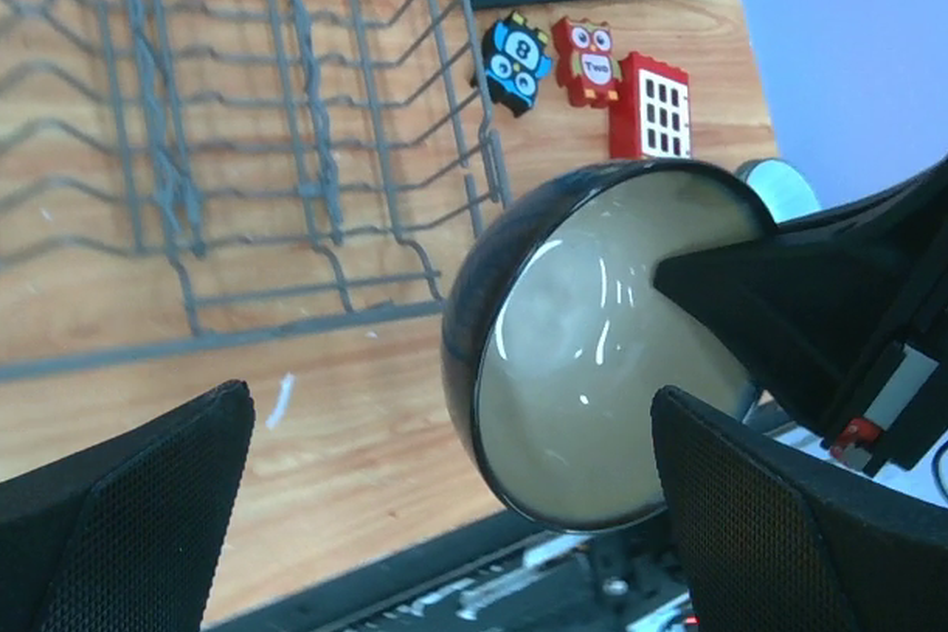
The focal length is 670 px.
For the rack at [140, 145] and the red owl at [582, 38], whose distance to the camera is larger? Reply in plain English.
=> The more distant is the red owl.
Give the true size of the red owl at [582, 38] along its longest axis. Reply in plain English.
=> I'd put the red owl at [582, 38] at 7.1 centimeters.
